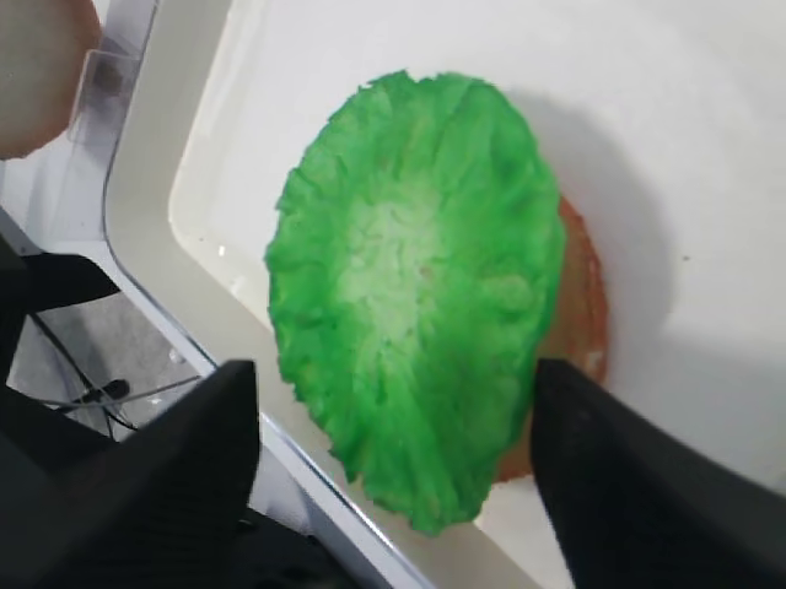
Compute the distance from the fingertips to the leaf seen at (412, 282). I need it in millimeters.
25 millimeters.

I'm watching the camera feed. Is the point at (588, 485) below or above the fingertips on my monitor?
Below.

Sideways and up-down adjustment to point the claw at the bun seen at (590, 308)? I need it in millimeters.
Right: 52 millimeters, up: 2 millimeters.

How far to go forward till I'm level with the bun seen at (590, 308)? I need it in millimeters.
39 millimeters.

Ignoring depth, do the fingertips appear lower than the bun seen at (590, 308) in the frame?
Yes.

